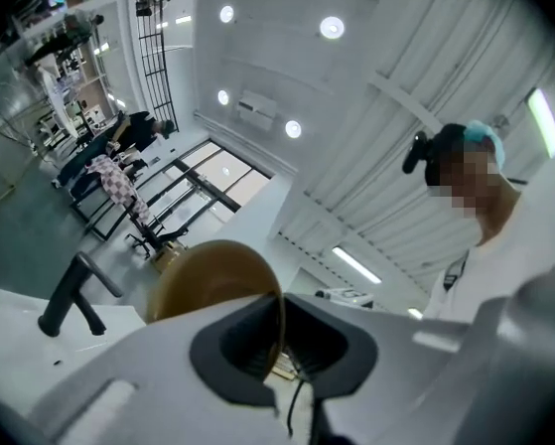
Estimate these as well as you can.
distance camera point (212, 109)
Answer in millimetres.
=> About 5392 mm.
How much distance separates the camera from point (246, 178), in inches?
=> About 214.1 in.
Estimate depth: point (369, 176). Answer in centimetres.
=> About 176.7 cm.
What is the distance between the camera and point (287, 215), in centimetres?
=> About 300.2 cm.
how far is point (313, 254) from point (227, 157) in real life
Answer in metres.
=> About 4.983 m.
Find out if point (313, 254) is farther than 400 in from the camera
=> No.
